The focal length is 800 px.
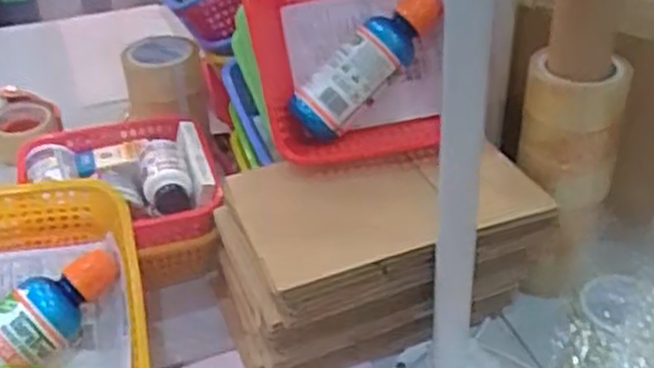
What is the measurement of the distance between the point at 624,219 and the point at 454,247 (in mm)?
323

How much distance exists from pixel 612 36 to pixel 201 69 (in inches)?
21.13

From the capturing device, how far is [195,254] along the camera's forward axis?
94.1cm

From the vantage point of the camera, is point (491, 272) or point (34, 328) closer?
point (34, 328)

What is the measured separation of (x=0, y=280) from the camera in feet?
2.556

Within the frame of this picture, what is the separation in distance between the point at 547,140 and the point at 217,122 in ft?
1.617

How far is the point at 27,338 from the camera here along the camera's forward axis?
721mm

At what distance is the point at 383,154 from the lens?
33.72 inches

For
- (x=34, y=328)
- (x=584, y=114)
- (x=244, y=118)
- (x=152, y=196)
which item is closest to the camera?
(x=34, y=328)

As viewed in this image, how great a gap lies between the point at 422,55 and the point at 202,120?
1.297 ft

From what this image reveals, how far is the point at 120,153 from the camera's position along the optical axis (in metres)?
1.010

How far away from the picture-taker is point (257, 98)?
41.23 inches

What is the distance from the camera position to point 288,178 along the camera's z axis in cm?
86.8

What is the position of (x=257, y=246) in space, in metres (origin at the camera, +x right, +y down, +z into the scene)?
(-0.068, 0.062, 0.790)

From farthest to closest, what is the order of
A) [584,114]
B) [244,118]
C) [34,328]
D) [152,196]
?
[244,118]
[152,196]
[584,114]
[34,328]

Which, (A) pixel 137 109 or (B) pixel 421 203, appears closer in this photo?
(B) pixel 421 203

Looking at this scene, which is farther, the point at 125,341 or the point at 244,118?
the point at 244,118

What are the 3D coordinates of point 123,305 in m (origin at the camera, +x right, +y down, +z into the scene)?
(-0.193, 0.116, 0.771)

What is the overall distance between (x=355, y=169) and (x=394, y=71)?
117mm

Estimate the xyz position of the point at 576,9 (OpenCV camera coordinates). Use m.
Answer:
(0.255, -0.179, 0.809)

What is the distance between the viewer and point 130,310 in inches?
30.36

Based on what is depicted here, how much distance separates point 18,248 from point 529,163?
540mm

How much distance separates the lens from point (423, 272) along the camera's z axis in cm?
76.0
